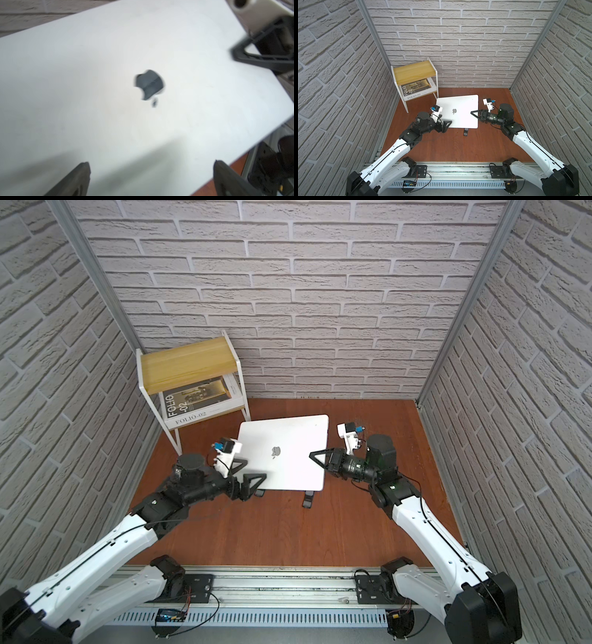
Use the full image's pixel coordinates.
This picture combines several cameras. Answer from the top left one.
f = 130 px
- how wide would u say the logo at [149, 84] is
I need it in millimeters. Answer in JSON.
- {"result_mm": 26}
